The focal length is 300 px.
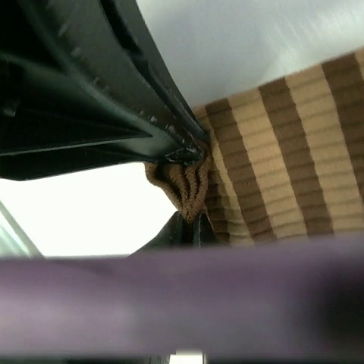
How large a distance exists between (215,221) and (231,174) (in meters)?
0.026

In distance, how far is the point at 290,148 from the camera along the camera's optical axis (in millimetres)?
125

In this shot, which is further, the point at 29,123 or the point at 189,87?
the point at 189,87

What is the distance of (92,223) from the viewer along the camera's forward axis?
0.703 feet

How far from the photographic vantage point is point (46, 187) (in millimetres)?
223

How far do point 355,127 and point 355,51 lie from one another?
2.8 centimetres

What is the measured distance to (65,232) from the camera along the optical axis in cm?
23.7

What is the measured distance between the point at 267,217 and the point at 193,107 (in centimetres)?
6.3

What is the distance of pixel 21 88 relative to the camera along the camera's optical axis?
0.083 m

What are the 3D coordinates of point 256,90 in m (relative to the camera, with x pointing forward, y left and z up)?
(0.122, -0.031, 0.038)

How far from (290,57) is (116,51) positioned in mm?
72

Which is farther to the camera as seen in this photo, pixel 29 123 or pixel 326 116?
pixel 326 116

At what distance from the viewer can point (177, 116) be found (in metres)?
0.111

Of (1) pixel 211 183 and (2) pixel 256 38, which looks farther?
(1) pixel 211 183

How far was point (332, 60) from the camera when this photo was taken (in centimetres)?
10.5

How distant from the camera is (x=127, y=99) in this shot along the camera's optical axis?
0.255ft

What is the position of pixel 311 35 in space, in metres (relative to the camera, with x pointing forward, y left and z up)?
(0.104, -0.047, 0.053)

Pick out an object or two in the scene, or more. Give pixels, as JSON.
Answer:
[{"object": "purple cable", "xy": [193, 296]}]
